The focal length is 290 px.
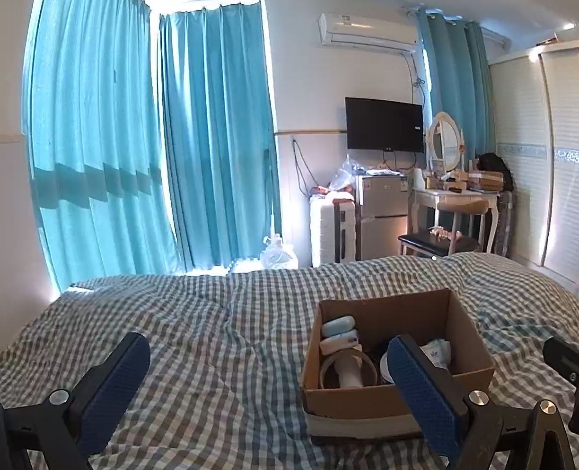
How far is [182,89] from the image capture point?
2.108m

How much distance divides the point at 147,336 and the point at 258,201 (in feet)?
6.827

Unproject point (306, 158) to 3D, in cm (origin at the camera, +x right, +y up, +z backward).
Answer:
(14.6, 62.8, -234.1)

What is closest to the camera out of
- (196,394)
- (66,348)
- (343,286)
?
(196,394)

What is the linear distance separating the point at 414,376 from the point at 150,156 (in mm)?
2216

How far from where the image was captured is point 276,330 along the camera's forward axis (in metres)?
0.519

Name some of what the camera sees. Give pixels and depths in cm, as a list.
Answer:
- brown cardboard box [374,403]: 25.3 cm
- tape roll [348,367]: 38.0 cm

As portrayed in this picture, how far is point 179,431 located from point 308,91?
2409mm

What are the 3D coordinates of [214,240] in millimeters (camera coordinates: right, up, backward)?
(-650, -44, -2476)

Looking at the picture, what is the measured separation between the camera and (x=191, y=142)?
2230mm

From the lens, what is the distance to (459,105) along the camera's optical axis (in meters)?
2.273

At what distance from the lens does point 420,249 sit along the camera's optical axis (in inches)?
66.08

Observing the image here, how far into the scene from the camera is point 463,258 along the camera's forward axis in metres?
0.757

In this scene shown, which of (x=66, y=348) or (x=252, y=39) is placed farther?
(x=252, y=39)

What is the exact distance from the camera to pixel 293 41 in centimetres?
207.5

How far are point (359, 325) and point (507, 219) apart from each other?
261.9cm

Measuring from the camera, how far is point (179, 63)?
204.2 cm

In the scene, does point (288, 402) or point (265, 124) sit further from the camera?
point (265, 124)
